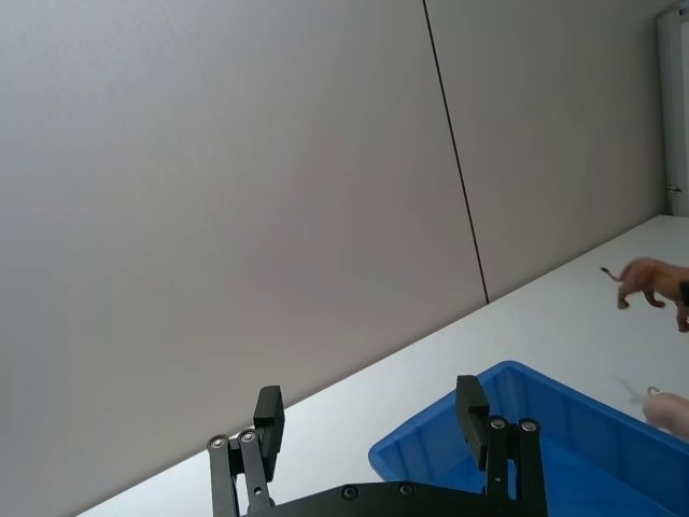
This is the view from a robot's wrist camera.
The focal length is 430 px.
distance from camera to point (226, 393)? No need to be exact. 54 centimeters.
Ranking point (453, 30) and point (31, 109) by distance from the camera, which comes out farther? My answer is point (453, 30).
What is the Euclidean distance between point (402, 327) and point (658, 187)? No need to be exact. Roughly 57 centimeters.
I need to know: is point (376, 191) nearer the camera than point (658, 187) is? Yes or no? Yes
